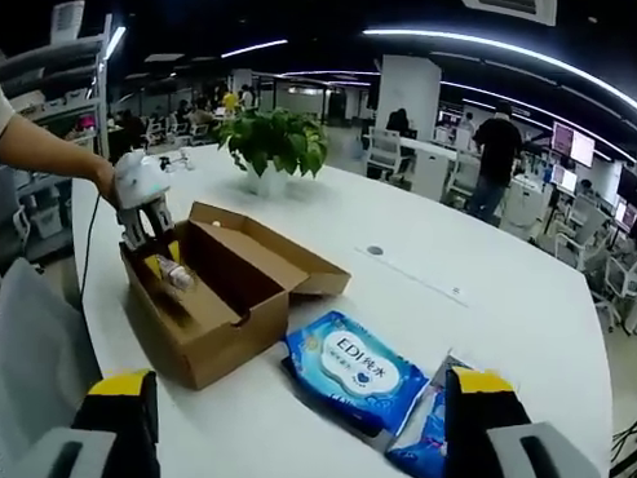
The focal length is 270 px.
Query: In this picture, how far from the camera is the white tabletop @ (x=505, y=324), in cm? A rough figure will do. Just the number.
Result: 43
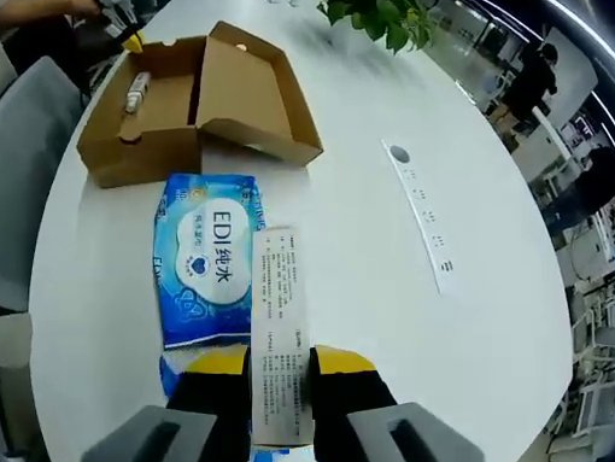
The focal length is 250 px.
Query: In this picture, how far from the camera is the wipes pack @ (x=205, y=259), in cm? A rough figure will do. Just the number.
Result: 23
